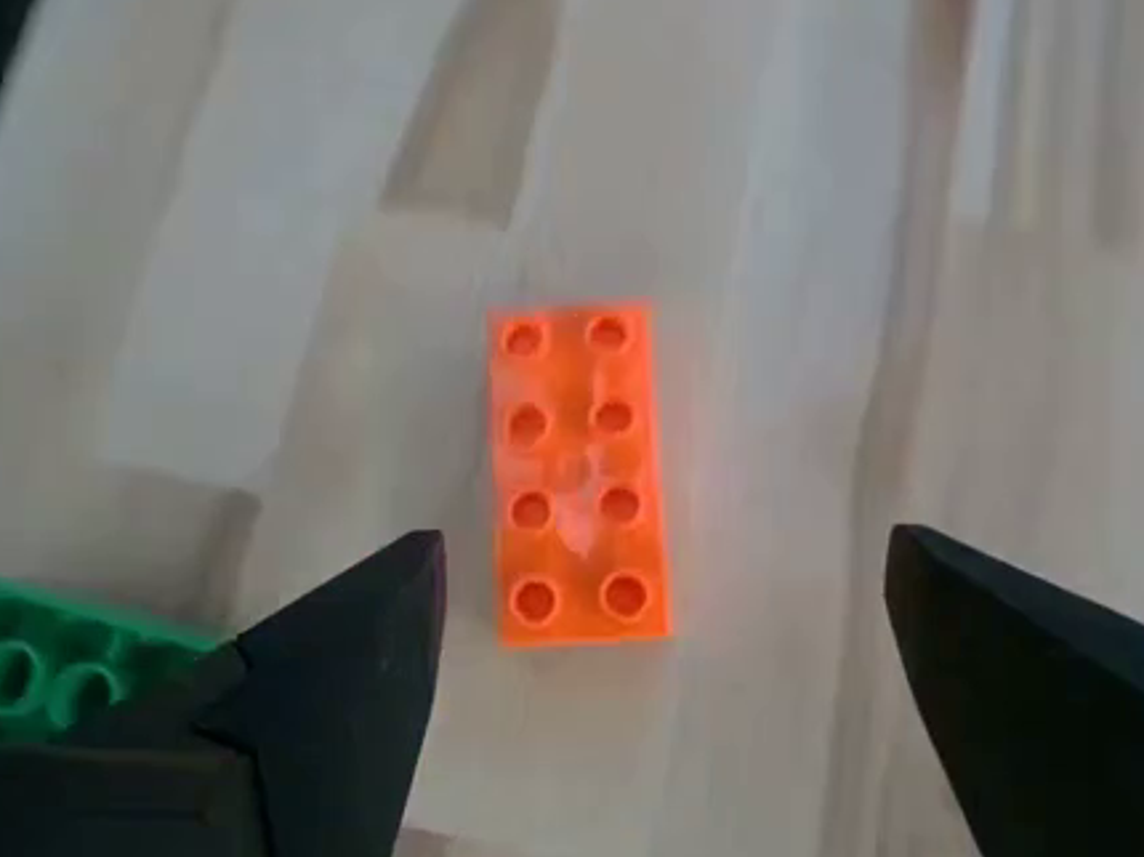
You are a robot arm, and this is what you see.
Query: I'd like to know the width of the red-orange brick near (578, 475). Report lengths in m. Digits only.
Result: 0.03
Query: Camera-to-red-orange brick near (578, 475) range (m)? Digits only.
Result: 0.16
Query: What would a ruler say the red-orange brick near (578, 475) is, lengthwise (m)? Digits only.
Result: 0.06
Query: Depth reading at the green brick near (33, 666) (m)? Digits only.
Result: 0.16
